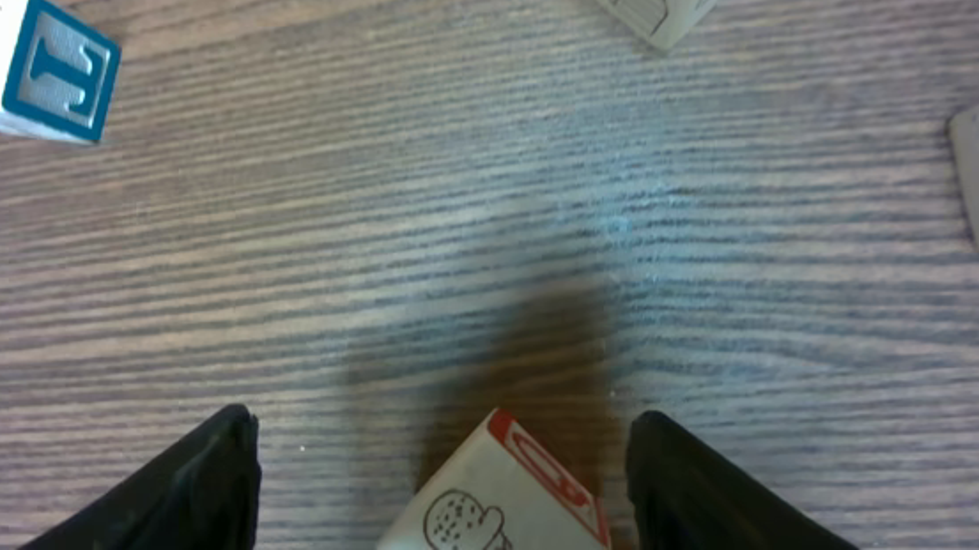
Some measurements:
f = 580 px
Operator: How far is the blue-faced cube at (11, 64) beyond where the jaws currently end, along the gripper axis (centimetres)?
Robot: 6.5 centimetres ahead.
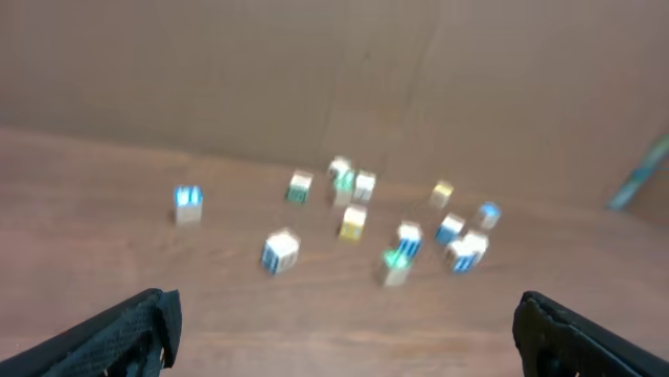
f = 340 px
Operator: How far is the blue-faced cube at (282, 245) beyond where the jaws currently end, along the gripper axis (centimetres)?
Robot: 25.8 centimetres ahead.
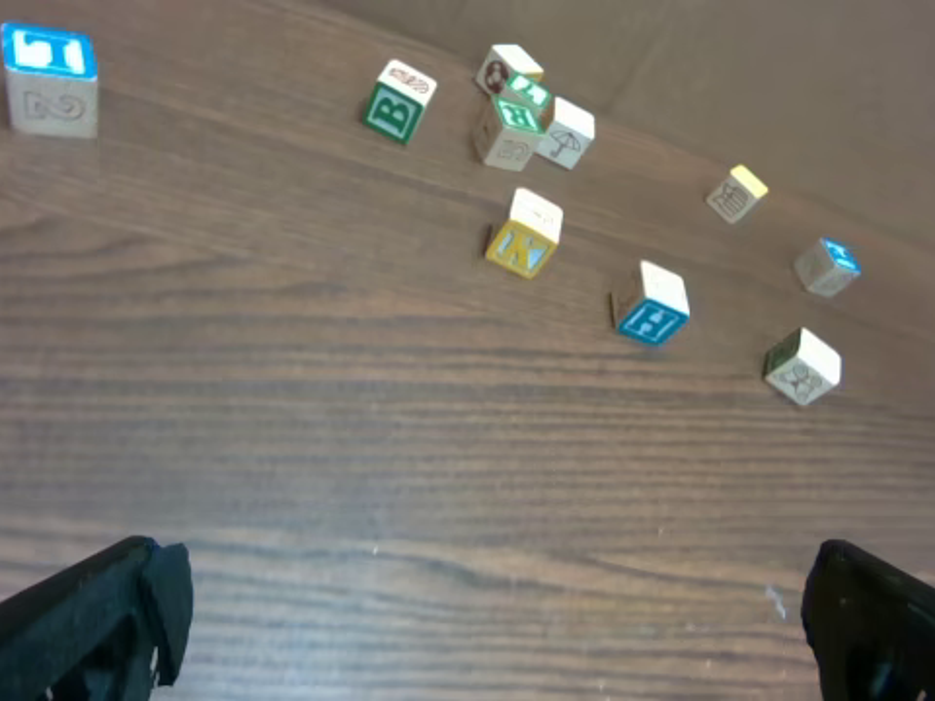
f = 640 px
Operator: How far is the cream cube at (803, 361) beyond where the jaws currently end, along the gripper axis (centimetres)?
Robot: 26.7 centimetres ahead.
